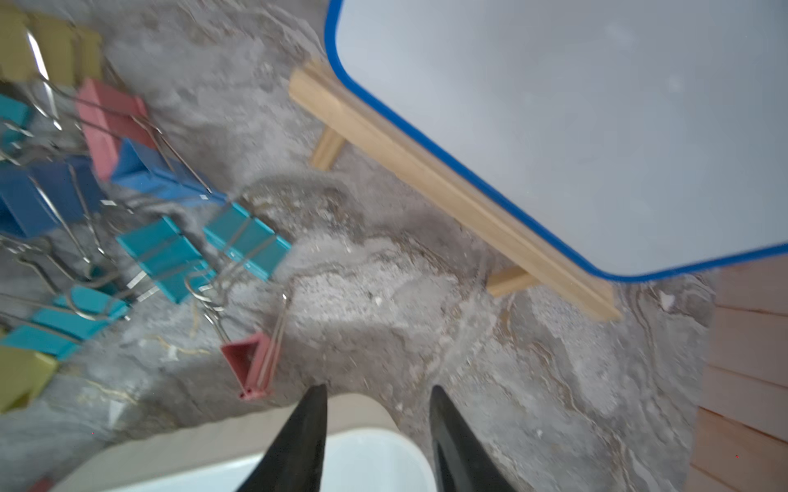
If a robot mixed up left and right and fetched what it thought was the right one of the pink clip located at x=97, y=93 and the easel located at x=354, y=121 in this image, which would it bring, the pink clip located at x=97, y=93 or the easel located at x=354, y=121?
The pink clip.

An instruction says 'move ___ from the pink clip located at x=97, y=93 to reach the easel located at x=354, y=121' in the camera's view. Which word would make it wrong, left or right?
Left.

